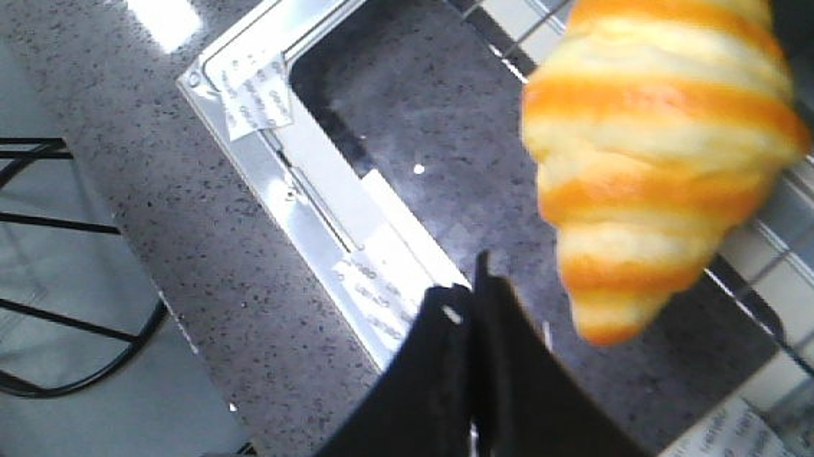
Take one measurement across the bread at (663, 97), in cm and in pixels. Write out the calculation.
Real span ≈ 7.8 cm
Endpoints: (523, 139), (786, 62)
Span in pixels = √((786 - 523)² + (139 - 62)²) = 274 px
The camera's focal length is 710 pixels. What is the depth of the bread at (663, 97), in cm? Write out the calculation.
Distance = focal length · real span / span in pixels = 710 · 7.8 / 274 = 20.2 cm
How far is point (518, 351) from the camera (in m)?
0.090
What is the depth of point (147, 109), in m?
0.363
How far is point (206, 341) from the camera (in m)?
0.324
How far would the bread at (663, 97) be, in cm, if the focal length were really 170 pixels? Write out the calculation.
Distance = focal length · real span / span in pixels = 170 · 7.8 / 274 = 4.8 cm
